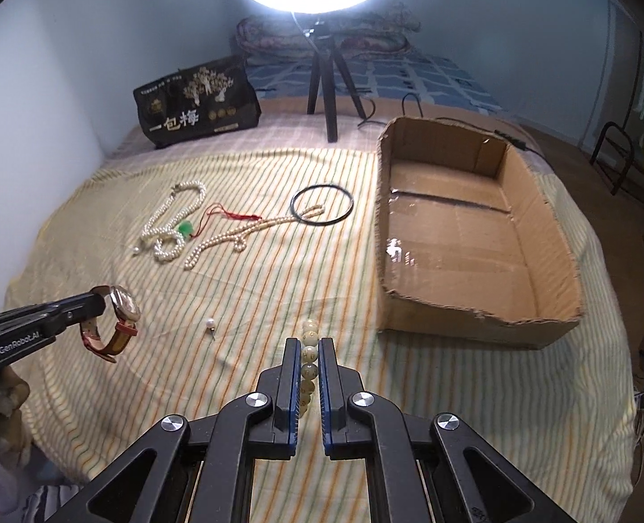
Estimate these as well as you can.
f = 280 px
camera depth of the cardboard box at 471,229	26.0cm.
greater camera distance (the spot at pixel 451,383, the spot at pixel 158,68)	The spot at pixel 158,68.
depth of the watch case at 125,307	15.5cm.
